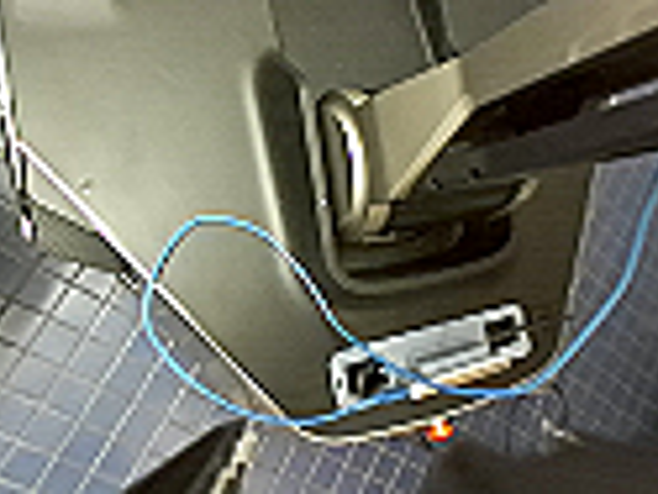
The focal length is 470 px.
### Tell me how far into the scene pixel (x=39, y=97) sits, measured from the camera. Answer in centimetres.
35.0 centimeters

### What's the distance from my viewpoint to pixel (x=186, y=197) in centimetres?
38.0 centimeters

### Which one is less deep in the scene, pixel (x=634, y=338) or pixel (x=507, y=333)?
pixel (x=507, y=333)

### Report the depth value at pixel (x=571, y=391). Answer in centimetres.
101.1 centimeters

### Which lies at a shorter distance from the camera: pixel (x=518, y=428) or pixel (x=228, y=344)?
pixel (x=228, y=344)

